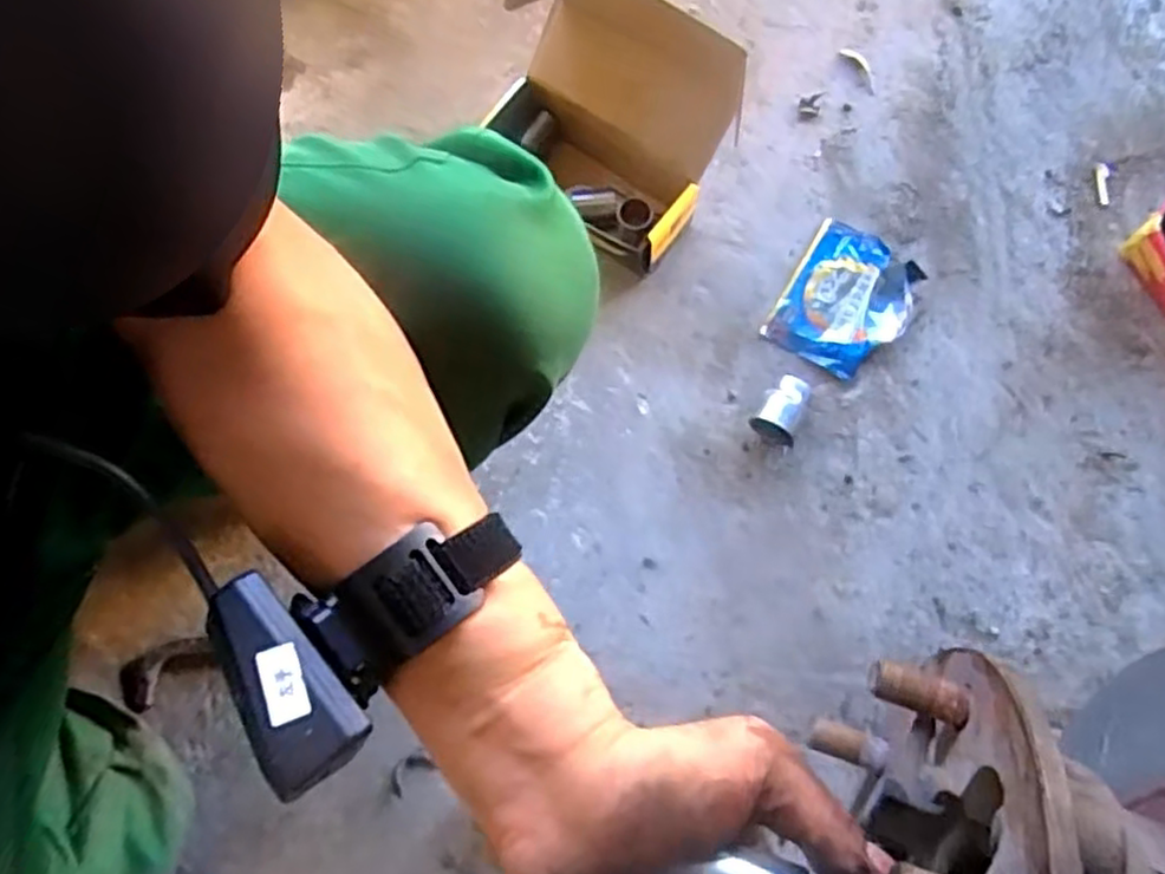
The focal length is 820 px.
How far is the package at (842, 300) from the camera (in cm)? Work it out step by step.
Edges: (883, 242), (812, 365)
Physical size ≈ 11.8 cm
Size in the image = √((883 − 812)² + (365 − 242)²) = 142 px
Depth = focal length × physical size ÷ size in the image = 820 × 11.8 ÷ 142 = 68.1 cm
